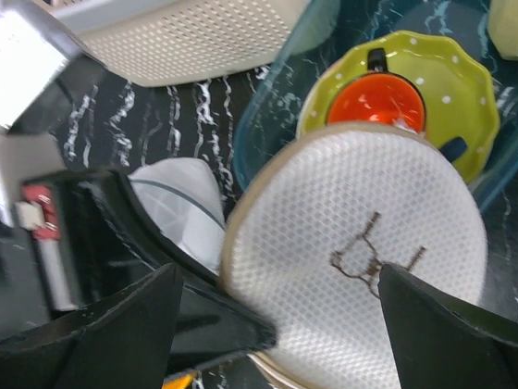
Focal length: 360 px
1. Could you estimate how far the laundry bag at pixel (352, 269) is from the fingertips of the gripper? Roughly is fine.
6cm
